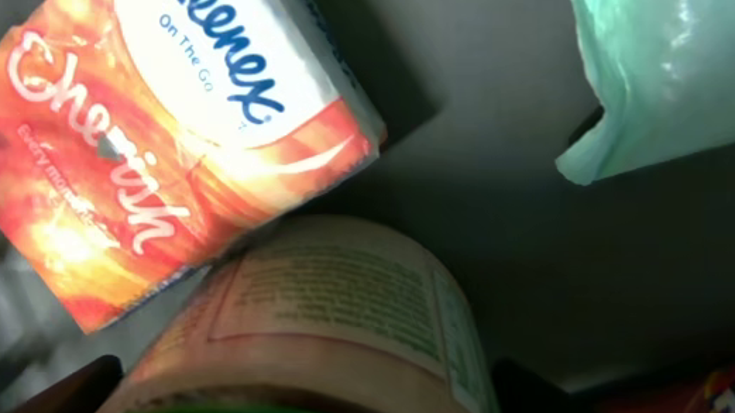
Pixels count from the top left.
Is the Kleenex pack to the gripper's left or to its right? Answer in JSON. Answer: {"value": "left"}
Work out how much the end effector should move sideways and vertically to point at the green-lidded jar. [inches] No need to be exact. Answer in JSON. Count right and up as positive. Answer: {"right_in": 0, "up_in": 1}
